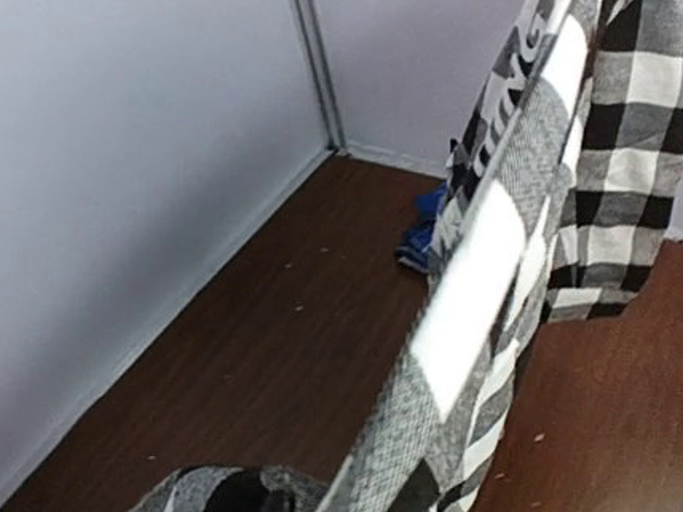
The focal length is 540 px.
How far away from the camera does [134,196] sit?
0.685 meters

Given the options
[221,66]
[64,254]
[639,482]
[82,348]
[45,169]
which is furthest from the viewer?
[221,66]

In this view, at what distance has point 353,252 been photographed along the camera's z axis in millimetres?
794

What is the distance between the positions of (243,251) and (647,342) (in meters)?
0.602

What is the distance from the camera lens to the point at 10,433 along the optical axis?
595 mm

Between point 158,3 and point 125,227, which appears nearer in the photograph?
point 158,3

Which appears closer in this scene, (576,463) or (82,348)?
(576,463)

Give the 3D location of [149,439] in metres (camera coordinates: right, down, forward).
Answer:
(-0.238, 0.233, 0.619)

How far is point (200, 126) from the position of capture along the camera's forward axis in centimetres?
74.8

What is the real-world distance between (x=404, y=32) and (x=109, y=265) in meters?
0.566

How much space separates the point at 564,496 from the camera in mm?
490

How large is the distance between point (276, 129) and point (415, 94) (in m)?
0.243

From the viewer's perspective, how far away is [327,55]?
0.909 metres

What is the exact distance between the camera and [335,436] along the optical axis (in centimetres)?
59.1

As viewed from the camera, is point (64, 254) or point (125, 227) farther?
point (125, 227)

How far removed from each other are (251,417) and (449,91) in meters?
0.573

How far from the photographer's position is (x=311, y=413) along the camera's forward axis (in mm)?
616

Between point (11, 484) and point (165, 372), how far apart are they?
0.276 meters

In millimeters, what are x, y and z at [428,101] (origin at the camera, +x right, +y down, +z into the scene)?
(148, -256, 863)

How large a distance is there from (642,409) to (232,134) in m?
0.685

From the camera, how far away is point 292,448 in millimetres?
586

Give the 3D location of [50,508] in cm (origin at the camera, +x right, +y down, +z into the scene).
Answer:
(-35.9, 32.4, 55.7)

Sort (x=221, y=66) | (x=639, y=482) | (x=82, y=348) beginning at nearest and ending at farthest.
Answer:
(x=639, y=482) → (x=82, y=348) → (x=221, y=66)
